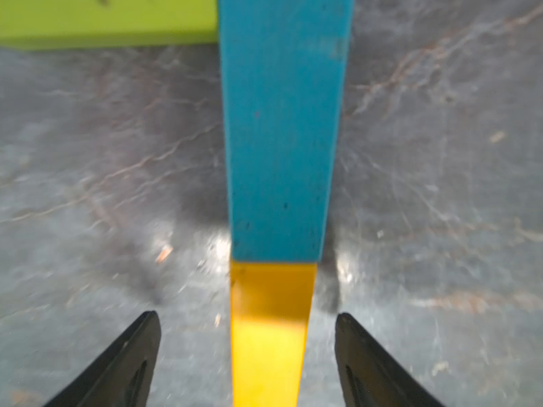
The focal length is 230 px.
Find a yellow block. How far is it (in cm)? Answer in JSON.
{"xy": [272, 290], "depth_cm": 7.6}
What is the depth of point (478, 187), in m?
0.077
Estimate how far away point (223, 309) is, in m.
0.102
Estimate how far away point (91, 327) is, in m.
0.109
